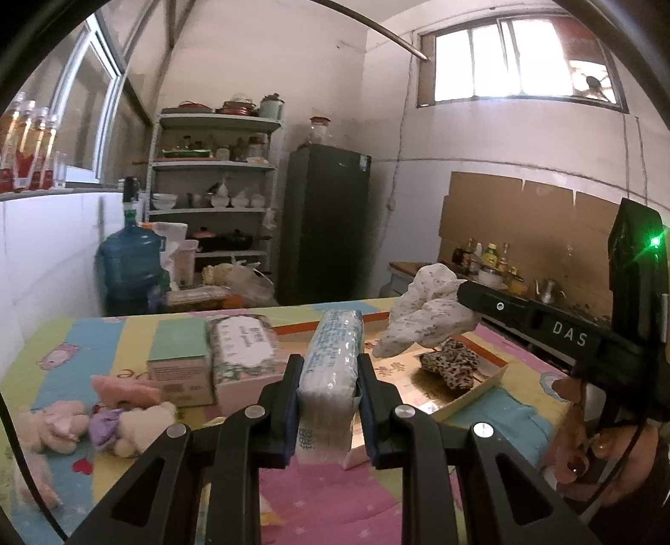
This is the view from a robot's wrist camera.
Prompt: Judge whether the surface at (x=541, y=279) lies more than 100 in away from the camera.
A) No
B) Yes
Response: A)

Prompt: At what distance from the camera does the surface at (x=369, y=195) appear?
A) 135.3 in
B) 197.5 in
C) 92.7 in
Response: C)

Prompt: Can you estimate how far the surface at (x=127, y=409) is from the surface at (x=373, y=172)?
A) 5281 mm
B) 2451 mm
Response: B)

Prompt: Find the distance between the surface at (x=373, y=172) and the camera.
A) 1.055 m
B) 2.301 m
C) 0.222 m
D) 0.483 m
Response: B)

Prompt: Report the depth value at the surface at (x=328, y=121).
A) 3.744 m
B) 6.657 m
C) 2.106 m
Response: C)

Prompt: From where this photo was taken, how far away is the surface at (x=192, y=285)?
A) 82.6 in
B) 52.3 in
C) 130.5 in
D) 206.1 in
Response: B)

